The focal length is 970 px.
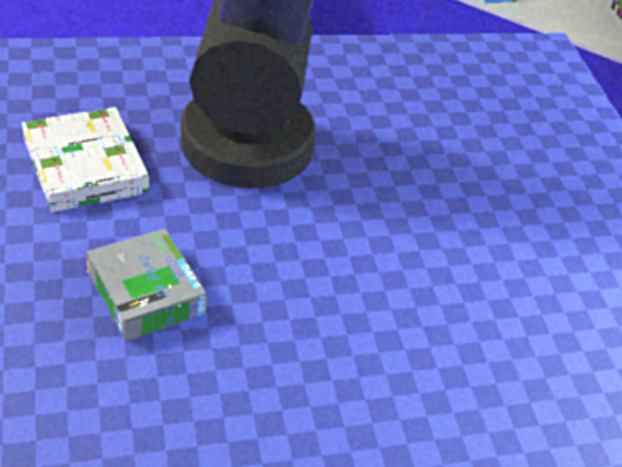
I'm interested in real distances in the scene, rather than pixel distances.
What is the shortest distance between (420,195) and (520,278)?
0.136 meters

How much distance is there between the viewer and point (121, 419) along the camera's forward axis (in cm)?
73.8

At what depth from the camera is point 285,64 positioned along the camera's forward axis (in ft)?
2.760

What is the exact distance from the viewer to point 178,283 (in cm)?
80.5

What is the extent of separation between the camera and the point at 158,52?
3.535ft

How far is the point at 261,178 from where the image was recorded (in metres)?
0.923

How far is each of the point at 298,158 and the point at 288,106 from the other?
0.241ft

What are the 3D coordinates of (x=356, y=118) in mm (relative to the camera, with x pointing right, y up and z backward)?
(49, 123, -1031)

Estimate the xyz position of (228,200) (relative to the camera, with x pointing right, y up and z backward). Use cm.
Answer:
(-7.7, 3.1, -92.1)

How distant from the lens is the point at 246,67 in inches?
33.37

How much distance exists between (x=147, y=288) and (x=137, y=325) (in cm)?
3.2

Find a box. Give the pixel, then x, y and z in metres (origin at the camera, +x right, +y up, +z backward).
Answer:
(146, 283), at (-0.133, -0.041, -0.802)

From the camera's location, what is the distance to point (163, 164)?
94.7cm

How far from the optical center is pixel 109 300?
0.798m
